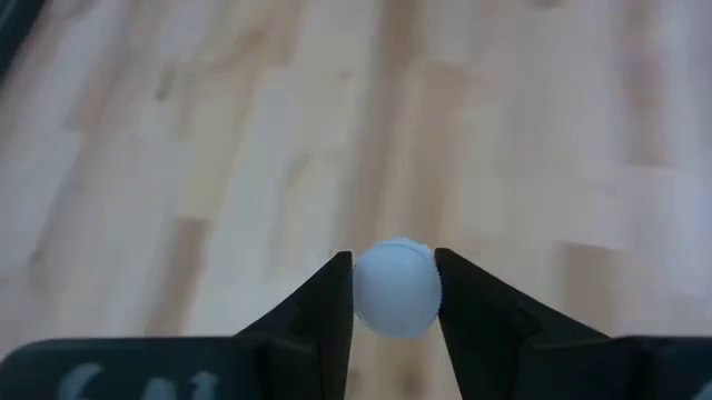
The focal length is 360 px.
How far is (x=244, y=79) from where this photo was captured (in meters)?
0.32

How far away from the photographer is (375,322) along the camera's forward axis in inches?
3.90

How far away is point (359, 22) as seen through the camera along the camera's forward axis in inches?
13.07

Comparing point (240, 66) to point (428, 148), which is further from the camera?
point (240, 66)

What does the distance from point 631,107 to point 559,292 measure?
175 millimetres

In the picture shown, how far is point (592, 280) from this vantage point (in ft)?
0.85

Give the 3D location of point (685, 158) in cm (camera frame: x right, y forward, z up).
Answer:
(26.3, 28.7, 3.7)

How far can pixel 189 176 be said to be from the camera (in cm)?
29.0

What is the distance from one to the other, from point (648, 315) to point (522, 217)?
0.11 m

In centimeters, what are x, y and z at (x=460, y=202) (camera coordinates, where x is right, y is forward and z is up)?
(7.8, 27.9, 0.1)

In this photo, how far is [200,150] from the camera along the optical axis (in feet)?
0.97

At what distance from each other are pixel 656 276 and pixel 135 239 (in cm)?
39.1

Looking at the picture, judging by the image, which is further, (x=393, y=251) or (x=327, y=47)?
(x=327, y=47)

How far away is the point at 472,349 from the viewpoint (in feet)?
0.26

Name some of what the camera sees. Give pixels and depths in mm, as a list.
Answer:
- medicine bottle [397, 286]: 99 mm

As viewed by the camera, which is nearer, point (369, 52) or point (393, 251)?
point (393, 251)

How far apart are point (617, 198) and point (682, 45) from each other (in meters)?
0.17

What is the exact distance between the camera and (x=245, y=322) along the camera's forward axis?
0.26 metres
